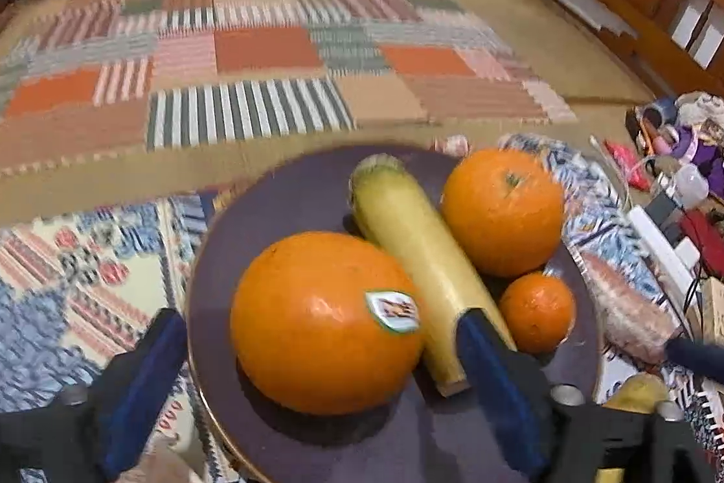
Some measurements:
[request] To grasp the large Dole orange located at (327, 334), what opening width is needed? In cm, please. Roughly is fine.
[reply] 6 centimetres
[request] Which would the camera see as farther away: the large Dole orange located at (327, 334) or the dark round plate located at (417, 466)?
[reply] the dark round plate
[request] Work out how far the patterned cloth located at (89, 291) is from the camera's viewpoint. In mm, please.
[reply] 172 millimetres
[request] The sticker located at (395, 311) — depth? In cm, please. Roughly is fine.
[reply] 12 centimetres
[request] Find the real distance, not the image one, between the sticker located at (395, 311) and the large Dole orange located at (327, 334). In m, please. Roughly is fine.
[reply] 0.02 metres
